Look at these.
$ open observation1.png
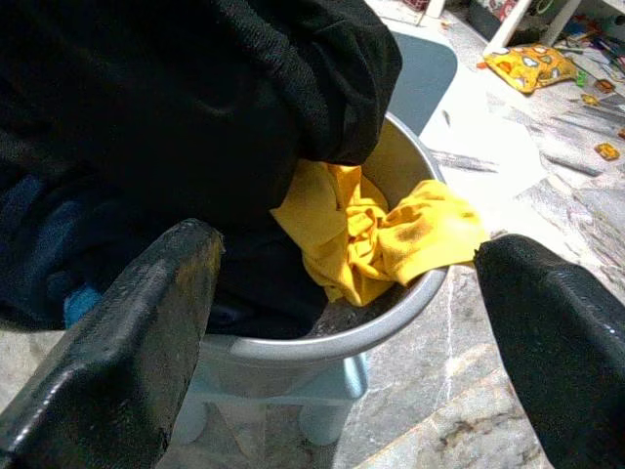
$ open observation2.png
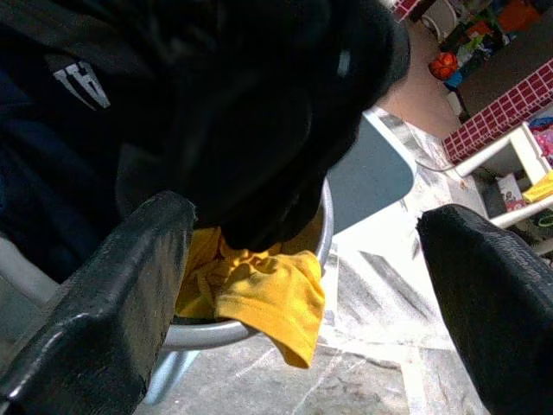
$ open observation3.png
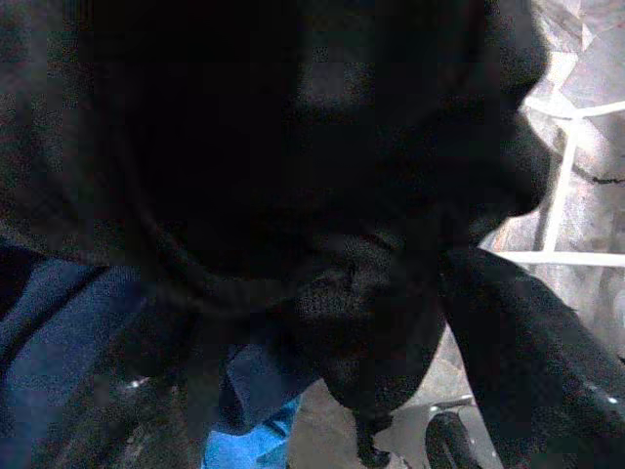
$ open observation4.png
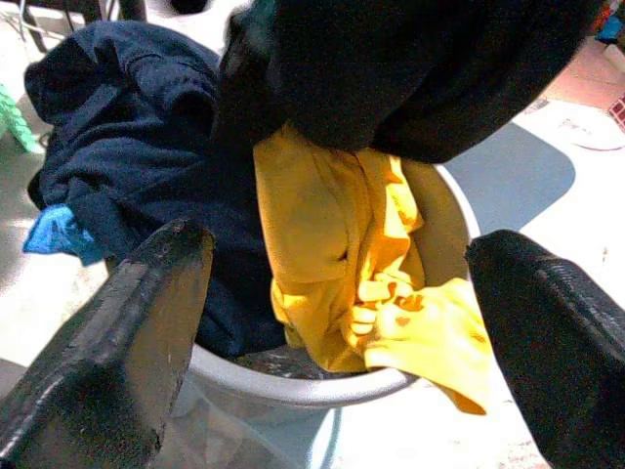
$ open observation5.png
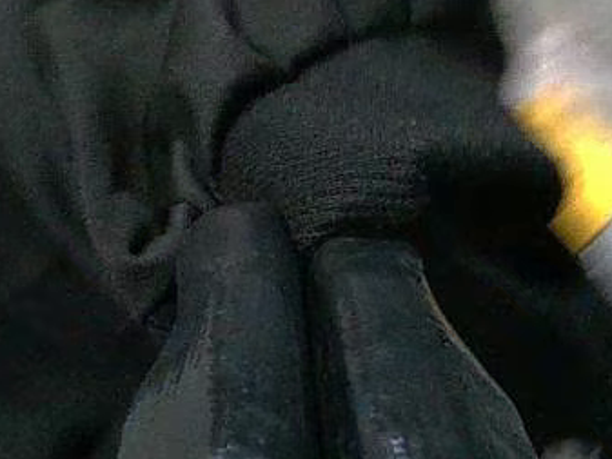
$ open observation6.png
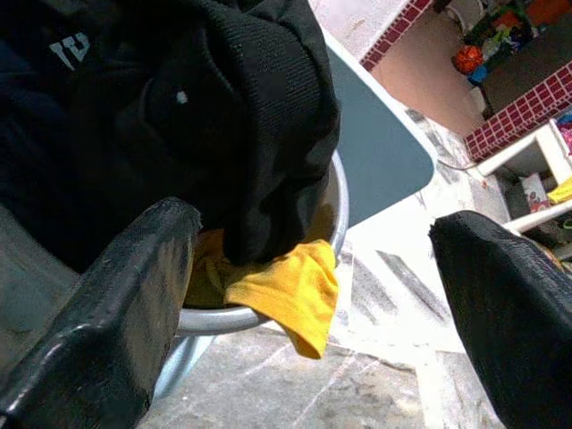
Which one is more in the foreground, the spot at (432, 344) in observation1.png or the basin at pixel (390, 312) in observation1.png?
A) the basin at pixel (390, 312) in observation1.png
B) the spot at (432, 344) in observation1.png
A)
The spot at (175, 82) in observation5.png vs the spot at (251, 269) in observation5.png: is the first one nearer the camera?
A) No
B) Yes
A)
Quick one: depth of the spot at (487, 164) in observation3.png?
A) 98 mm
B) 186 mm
A)
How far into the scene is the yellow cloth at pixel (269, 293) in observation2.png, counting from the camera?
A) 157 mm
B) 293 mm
B)
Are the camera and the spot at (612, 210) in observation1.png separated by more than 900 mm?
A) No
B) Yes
B)
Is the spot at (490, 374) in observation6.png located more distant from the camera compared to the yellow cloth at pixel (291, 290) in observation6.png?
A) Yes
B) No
B)
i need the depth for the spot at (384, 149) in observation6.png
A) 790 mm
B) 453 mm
B)
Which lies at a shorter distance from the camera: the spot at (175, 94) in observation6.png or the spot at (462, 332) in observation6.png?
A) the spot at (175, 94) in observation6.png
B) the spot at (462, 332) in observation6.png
B)
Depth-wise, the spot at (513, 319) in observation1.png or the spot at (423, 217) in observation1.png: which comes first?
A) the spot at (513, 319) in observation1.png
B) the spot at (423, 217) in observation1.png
A)
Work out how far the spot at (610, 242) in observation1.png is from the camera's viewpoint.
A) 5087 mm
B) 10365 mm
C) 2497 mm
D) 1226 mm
D)
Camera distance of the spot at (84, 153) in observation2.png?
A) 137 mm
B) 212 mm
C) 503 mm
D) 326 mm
B)
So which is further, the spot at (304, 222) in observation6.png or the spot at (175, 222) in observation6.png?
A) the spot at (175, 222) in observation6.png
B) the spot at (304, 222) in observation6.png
B)
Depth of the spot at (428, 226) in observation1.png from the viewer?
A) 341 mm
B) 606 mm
A)
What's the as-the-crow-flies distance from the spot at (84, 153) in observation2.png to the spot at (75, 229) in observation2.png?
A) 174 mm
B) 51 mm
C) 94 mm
B)
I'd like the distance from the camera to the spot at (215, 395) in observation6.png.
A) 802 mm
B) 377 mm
A)
